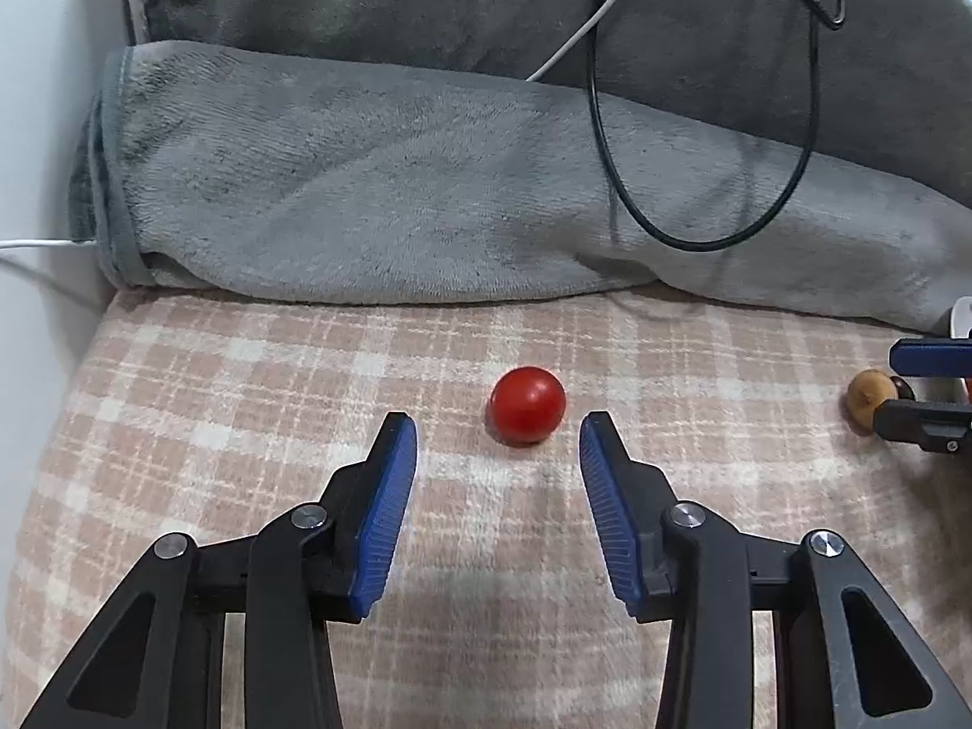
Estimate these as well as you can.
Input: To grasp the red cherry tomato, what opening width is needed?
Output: 1.0 inches
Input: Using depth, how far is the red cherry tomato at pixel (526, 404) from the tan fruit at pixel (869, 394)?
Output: 6.3 inches
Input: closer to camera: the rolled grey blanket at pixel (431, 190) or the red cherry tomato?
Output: the red cherry tomato
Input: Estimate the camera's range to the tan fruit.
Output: 6.5 inches
